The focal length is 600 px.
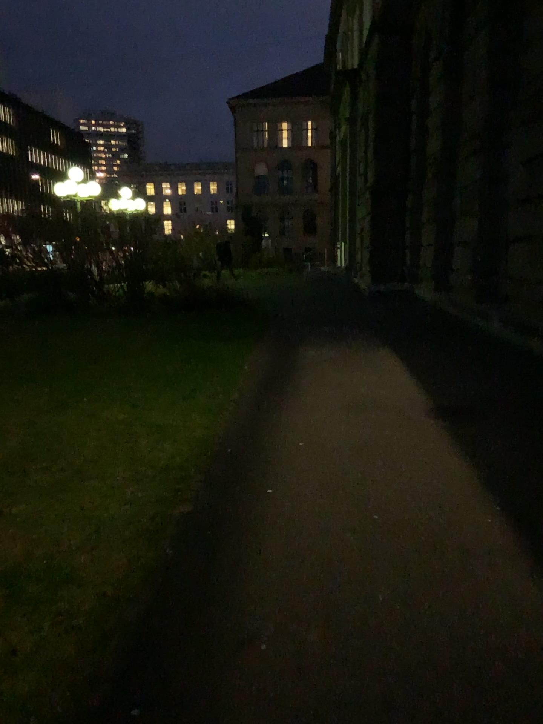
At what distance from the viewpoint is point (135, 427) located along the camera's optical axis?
4652mm

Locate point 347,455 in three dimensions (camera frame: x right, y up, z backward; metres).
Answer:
(0.52, -0.69, -4.06)

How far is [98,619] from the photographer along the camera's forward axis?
239 centimetres

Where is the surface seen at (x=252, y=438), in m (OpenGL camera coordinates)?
(-0.14, -0.62, -4.44)

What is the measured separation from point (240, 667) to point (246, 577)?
1.85ft

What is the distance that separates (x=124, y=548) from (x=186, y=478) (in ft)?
2.88

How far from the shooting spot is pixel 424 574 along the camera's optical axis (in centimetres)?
264

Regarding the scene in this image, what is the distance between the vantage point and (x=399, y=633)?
2266 mm

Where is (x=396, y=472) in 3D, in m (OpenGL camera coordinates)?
(0.79, -0.74, -3.75)

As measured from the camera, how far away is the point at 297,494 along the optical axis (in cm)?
349

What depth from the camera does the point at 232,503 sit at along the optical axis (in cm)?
341

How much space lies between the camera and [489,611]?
7.80 feet

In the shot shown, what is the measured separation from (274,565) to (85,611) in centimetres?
84

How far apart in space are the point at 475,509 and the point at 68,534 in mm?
2133

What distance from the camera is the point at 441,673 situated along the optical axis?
2.06m

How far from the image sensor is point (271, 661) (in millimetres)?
2143
